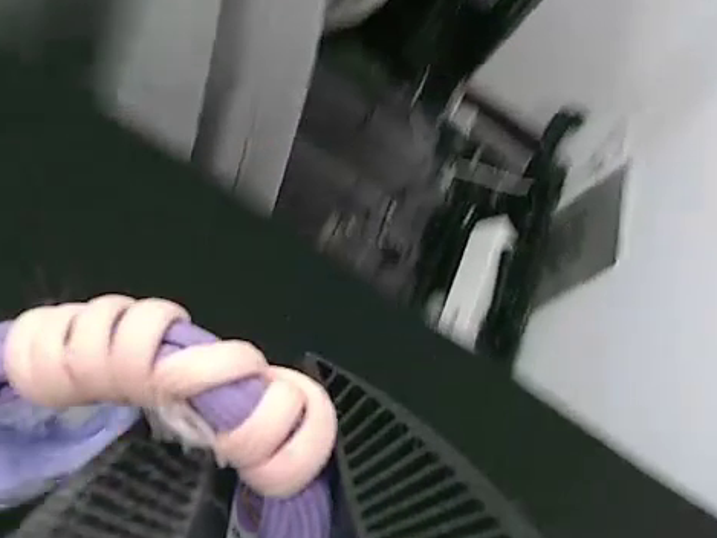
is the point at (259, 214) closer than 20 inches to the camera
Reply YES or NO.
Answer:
YES.
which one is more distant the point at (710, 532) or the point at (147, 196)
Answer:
The point at (710, 532).
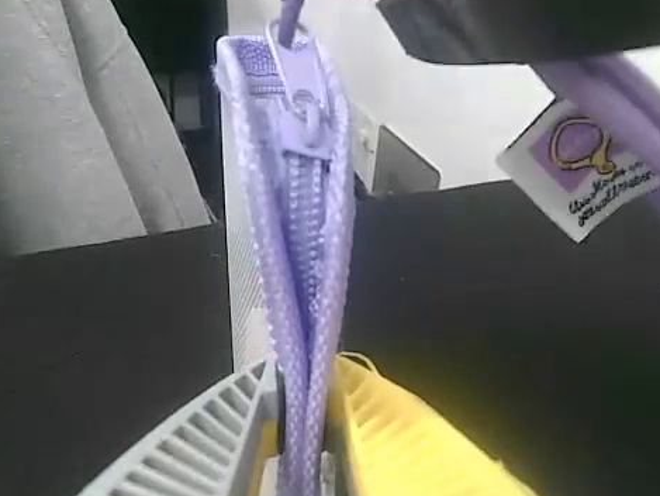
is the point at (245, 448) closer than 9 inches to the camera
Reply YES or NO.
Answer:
YES.
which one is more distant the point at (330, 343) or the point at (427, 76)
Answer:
The point at (427, 76).
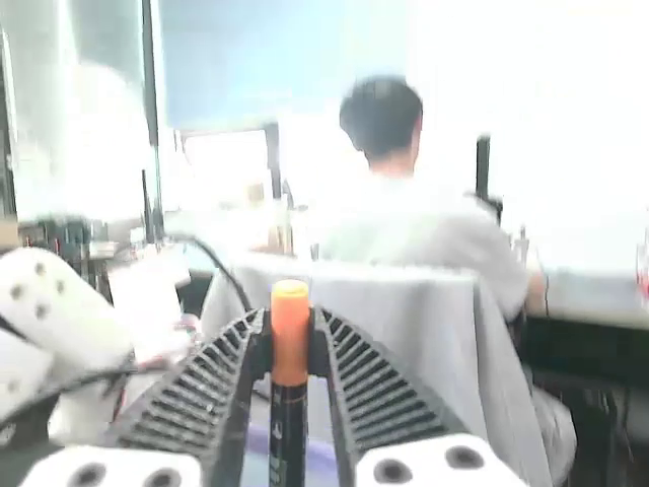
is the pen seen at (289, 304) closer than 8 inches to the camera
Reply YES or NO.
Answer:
YES.
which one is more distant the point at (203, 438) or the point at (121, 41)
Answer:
The point at (121, 41).
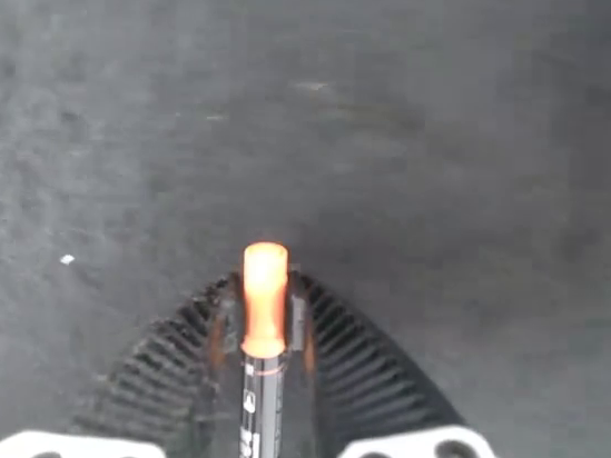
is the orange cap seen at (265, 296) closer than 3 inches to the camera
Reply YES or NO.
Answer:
NO.
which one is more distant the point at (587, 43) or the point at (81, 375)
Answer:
The point at (81, 375).
